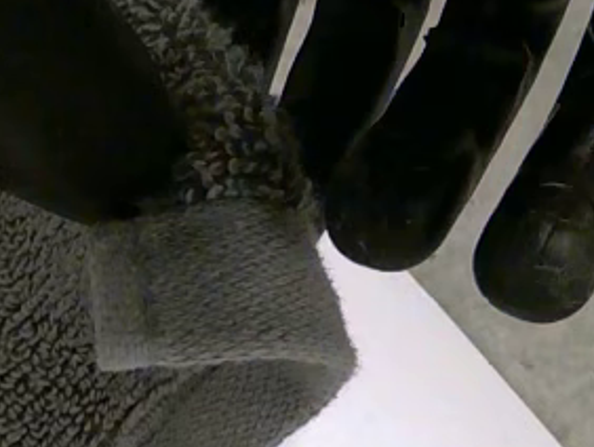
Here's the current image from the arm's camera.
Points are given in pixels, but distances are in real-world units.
The segment joining the spot at (493, 315) and the spot at (500, 367) has a length of 37 millimeters.
Between the spot at (565, 338) and the spot at (369, 403), the distance is 209 millimeters.
Of the spot at (565, 338) and the spot at (409, 374), the camera is closer to the spot at (409, 374).
The estimated depth of the spot at (399, 315) from the camera is 498 millimeters.
Seen from the camera, the spot at (500, 367) lies at a depth of 556 millimeters.
Between the spot at (493, 315) and the spot at (390, 391), the one lying at greater depth is the spot at (493, 315).
The camera depth at the spot at (369, 403) is 385 millimeters.
